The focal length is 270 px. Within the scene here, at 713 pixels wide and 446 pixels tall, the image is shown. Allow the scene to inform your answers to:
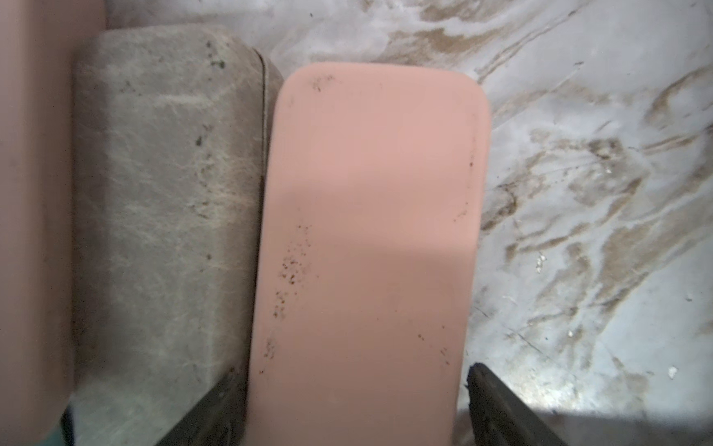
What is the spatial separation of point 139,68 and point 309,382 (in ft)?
0.345

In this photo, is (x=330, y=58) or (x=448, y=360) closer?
(x=448, y=360)

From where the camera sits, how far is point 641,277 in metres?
0.100

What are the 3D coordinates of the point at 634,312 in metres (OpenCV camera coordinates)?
(0.102, 0.031, 0.101)

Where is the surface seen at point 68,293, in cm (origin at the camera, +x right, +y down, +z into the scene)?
(-9.6, 2.2, 9.1)

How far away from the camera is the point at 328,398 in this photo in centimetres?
8.5

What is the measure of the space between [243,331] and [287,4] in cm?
12.2

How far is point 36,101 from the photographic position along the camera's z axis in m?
0.081

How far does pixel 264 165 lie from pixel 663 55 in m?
0.147

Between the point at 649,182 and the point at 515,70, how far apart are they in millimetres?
61

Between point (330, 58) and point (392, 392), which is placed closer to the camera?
point (392, 392)

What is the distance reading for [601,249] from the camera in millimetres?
102

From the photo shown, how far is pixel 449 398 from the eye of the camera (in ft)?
0.273

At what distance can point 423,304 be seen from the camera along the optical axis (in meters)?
0.083

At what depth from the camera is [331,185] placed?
85 millimetres

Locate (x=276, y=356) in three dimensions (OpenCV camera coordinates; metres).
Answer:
(-0.025, 0.039, 0.086)

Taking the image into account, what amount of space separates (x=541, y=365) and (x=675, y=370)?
45mm

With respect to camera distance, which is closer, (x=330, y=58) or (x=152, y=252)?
(x=152, y=252)

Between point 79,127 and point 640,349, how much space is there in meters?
0.207

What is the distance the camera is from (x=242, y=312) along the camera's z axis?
9.1 centimetres

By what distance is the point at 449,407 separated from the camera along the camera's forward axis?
8.3 centimetres
